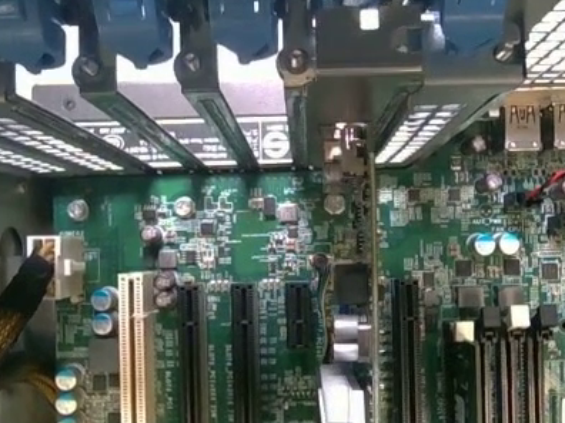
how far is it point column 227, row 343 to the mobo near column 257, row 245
4.0 cm
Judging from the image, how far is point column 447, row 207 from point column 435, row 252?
1.8 cm
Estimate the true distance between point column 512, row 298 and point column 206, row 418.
12.7 cm
